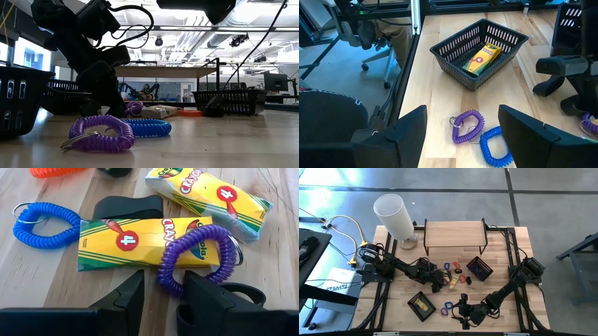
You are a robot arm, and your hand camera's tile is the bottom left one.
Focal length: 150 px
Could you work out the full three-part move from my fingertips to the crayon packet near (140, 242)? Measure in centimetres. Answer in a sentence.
The arm brings its fingertips to the crayon packet near (140, 242) by translating the gripper 1.7 cm to the left, 2.8 cm up and 0.1 cm forward.
